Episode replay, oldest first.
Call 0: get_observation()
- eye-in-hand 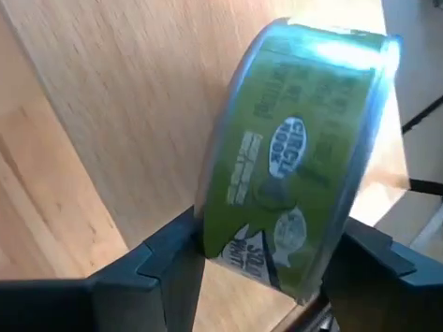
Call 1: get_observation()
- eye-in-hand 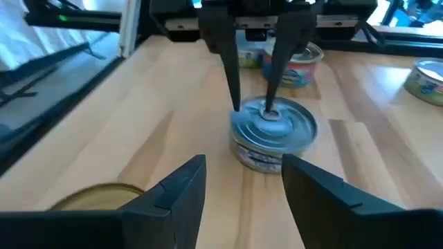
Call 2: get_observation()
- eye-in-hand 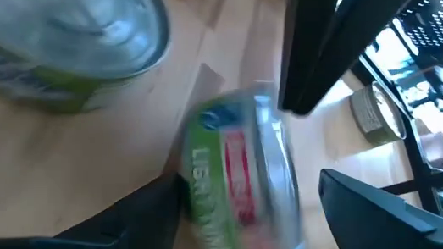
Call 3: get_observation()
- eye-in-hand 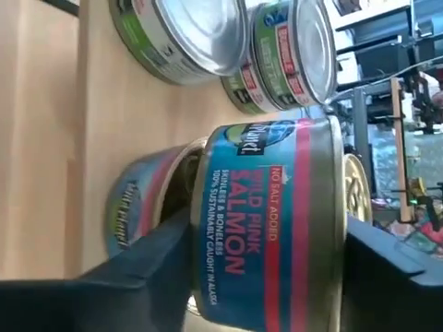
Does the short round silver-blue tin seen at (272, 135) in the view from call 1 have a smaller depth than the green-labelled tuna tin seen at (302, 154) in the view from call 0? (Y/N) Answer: N
